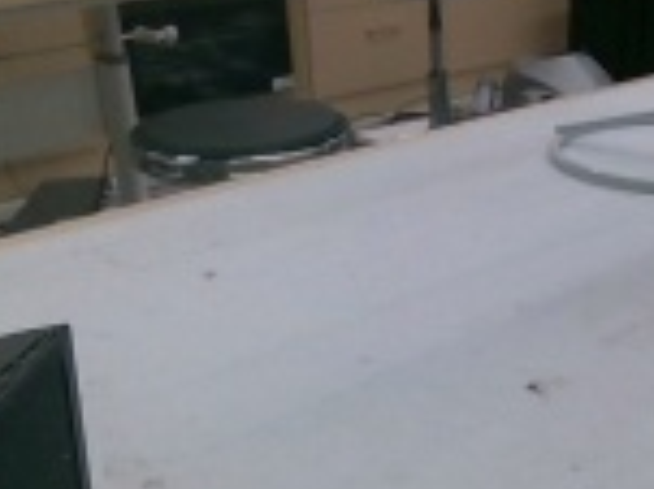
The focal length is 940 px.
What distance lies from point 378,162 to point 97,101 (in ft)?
5.620

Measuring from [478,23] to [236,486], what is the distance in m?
3.160

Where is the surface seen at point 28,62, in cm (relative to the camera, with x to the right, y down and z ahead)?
(-68.3, -41.8, 232.7)

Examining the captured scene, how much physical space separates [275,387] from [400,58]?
9.624 ft

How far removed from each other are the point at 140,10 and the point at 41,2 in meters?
1.163

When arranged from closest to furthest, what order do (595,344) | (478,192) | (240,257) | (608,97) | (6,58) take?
(595,344) → (240,257) → (478,192) → (608,97) → (6,58)

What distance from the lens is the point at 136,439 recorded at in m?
0.279

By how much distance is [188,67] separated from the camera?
109.00 inches

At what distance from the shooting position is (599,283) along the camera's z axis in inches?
13.85

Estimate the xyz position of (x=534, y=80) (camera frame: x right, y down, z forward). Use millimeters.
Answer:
(573, -447, 2554)

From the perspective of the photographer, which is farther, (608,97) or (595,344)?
(608,97)

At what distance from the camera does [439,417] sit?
0.901 feet

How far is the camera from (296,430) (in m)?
0.276

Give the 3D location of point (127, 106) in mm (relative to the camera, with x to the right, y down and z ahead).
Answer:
(-425, -298, 2153)

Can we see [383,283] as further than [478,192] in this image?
No

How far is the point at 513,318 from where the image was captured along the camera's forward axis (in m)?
0.332

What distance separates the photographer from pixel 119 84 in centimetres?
212.2

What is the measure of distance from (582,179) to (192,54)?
240.8cm

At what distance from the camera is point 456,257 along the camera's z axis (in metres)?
0.387

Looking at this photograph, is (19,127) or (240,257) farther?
(19,127)

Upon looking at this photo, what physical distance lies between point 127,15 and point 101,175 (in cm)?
57.9

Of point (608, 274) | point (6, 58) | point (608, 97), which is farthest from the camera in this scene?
point (6, 58)

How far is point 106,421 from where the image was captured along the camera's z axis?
0.289m
